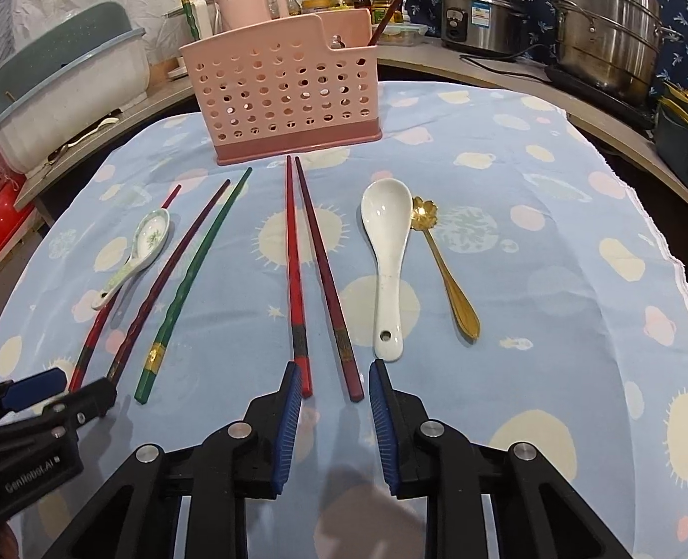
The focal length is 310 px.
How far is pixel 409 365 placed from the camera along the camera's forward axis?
0.15 metres

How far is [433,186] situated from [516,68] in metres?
0.69

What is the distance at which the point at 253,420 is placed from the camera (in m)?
0.08

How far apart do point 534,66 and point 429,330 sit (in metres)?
1.02

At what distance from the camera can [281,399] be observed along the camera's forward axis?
0.298 ft

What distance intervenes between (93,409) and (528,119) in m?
0.51

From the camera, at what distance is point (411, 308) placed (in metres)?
0.17

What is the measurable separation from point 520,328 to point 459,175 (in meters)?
0.15

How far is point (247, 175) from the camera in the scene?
0.29 metres

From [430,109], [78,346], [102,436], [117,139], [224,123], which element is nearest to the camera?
[102,436]

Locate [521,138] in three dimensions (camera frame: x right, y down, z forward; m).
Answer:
(0.204, -0.165, 0.288)

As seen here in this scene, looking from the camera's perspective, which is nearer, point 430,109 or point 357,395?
point 357,395

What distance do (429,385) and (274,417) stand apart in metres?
0.09

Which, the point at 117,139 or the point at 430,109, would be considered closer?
the point at 430,109

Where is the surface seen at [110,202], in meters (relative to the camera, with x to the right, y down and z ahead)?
(-0.301, -0.105, 0.309)

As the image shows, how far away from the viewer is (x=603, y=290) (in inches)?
6.15

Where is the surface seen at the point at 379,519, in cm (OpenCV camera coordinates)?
(1.6, 10.3, 10.4)

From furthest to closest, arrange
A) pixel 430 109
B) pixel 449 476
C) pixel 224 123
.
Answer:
pixel 430 109
pixel 224 123
pixel 449 476

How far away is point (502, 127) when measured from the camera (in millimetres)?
304

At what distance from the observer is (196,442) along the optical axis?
5.21 inches

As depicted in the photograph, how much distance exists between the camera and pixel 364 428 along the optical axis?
0.438 feet

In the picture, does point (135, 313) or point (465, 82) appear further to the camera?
point (465, 82)

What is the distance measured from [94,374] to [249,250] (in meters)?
0.15
